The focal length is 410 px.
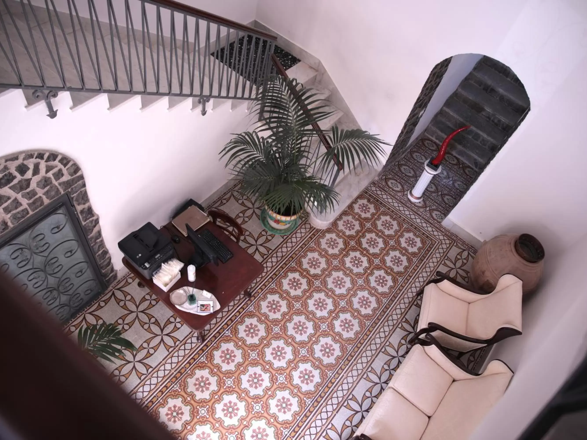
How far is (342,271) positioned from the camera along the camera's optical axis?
449cm

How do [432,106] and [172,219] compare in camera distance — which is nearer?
[172,219]

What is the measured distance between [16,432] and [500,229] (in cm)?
499

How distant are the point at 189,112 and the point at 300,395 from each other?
2.62 metres

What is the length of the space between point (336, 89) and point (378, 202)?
1471mm

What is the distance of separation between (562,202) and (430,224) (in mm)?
1476

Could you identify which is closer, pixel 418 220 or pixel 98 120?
pixel 98 120

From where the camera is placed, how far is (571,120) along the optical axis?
343 centimetres

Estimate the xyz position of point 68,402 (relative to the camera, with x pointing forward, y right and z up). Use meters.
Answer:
(0.24, -0.13, -0.10)

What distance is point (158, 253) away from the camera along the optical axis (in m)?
3.34

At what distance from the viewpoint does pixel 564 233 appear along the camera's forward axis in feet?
13.1

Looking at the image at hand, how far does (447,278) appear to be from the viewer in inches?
154

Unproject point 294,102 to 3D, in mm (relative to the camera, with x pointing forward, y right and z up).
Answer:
(3798, 7, 1084)

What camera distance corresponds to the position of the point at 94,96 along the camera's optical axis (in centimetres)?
250

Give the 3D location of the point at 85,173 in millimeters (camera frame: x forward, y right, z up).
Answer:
(2807, -1405, 317)

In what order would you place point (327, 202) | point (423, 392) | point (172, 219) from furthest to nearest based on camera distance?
point (327, 202), point (172, 219), point (423, 392)

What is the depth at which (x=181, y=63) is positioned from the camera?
3.66m

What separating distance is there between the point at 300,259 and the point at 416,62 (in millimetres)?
2346

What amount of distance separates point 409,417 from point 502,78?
4884 mm

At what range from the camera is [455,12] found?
3.58m

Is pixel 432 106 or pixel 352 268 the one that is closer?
pixel 352 268

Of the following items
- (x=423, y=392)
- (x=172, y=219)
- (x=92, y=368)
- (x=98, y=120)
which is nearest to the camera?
(x=92, y=368)

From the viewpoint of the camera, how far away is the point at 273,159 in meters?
3.84
